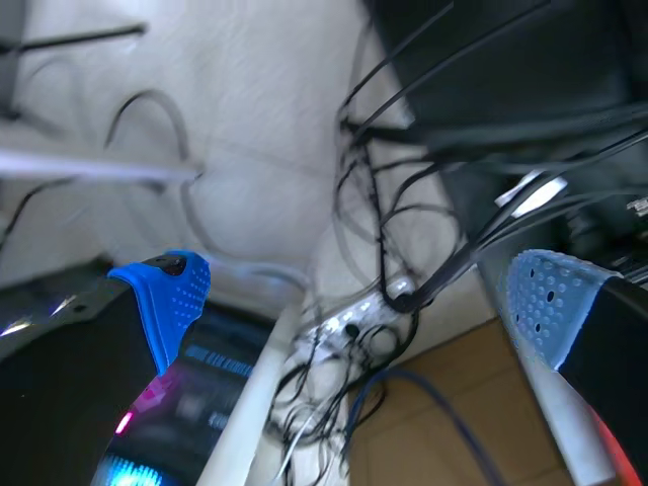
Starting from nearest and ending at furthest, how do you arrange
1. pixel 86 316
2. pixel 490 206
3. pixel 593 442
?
pixel 86 316 < pixel 490 206 < pixel 593 442

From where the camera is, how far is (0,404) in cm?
5.6

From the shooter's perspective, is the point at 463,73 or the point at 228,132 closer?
the point at 463,73

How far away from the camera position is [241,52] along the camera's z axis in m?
0.798

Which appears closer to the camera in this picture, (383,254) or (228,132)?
(383,254)

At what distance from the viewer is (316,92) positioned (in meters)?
0.806

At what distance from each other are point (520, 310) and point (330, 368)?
2.685 feet

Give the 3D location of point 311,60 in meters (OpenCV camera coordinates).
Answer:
(-0.032, -0.382, 0.794)

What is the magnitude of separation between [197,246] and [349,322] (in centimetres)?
37.6

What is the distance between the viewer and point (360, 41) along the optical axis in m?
0.781

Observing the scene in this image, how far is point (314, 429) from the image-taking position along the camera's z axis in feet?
2.963

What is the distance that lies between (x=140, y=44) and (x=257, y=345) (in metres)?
0.661

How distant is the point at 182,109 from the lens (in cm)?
82.9

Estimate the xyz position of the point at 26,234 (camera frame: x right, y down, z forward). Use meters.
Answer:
(-0.694, -0.037, 0.909)

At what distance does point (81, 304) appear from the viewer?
77mm

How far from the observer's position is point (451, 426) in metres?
0.616

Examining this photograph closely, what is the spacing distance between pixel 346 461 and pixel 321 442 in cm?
19.8

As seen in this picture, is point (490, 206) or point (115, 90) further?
point (115, 90)

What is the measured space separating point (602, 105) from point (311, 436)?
0.852m

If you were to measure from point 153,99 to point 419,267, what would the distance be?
2.171 feet

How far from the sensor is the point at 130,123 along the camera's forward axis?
84.2 cm

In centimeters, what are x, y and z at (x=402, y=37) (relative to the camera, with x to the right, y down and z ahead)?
(5.8, -16.4, 30.5)

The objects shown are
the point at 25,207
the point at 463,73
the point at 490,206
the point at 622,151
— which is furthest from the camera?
the point at 25,207
